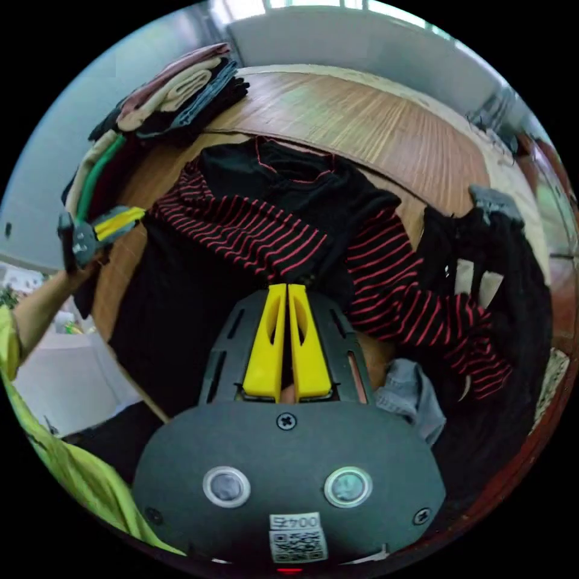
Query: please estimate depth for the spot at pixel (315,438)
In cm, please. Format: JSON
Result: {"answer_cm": 4}
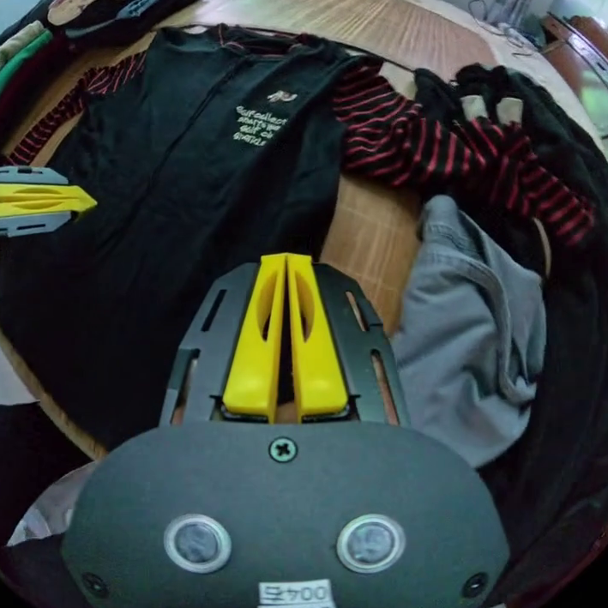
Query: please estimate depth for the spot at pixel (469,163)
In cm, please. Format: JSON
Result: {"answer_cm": 15}
